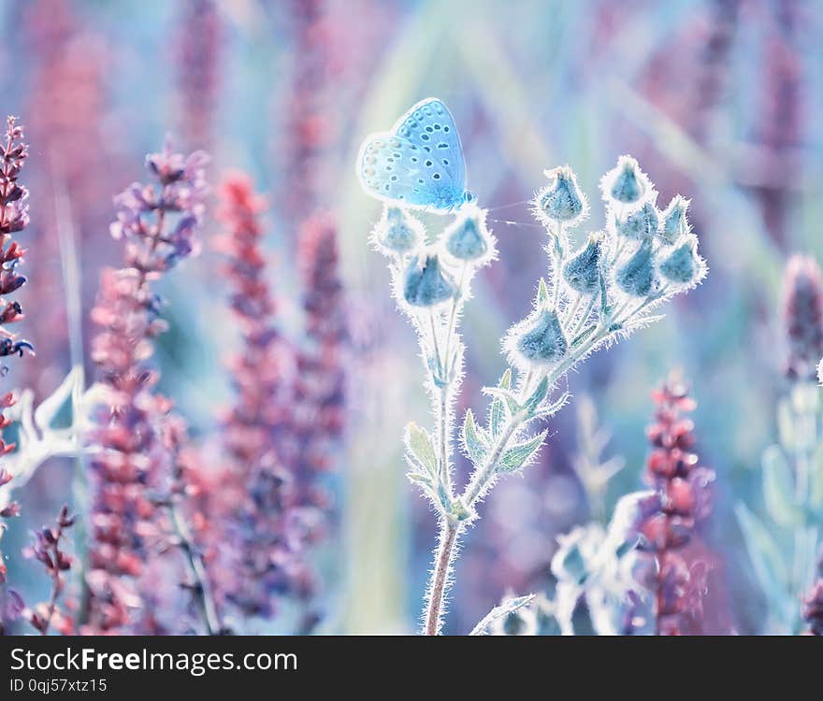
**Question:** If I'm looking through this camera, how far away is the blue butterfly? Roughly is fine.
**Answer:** Its depth is about 259 mm.

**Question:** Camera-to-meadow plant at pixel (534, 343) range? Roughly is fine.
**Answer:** It's 231 mm away.

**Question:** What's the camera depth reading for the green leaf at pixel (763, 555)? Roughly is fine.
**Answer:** Close to 263 mm.

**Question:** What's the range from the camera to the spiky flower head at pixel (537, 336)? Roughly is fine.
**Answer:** It's about 231 mm away.

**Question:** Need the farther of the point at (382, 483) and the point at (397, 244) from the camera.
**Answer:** The point at (382, 483) is further away.

